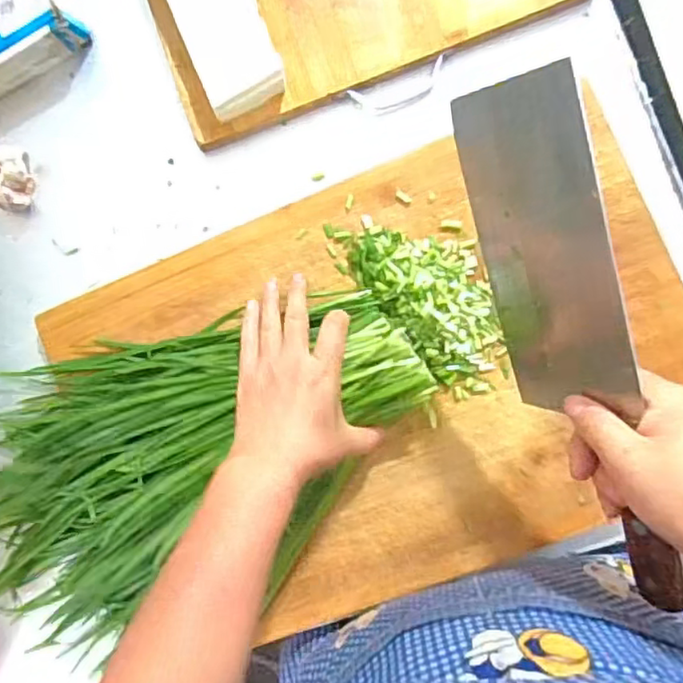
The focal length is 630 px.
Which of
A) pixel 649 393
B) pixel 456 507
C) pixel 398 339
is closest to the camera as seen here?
pixel 649 393

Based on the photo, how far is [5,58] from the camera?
520mm

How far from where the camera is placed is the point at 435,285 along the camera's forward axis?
0.508 metres

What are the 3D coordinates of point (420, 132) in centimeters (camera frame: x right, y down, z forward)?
(6.3, -17.6, 54.6)

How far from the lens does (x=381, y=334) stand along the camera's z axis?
47.4 cm

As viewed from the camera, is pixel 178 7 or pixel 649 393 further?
pixel 178 7

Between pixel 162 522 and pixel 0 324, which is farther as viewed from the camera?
pixel 0 324

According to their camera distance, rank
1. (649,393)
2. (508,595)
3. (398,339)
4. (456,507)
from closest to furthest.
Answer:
(649,393), (508,595), (398,339), (456,507)

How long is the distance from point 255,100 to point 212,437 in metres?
0.276

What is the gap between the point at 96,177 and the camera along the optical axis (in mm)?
557

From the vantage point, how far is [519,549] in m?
0.510

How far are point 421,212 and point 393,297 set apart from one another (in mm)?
77

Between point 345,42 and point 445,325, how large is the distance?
251 mm

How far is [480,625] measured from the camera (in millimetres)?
388

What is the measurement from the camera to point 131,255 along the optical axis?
55.1cm

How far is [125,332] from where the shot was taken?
1.767 feet

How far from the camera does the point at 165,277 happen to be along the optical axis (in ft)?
1.777

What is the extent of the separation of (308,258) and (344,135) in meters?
0.114

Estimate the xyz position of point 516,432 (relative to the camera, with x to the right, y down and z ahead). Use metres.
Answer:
(0.135, 0.072, 0.518)

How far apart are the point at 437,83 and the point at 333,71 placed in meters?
0.087

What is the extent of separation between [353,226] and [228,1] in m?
0.210

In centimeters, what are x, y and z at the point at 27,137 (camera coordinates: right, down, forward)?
(-29.1, -18.9, 55.7)

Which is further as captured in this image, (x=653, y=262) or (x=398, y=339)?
(x=653, y=262)
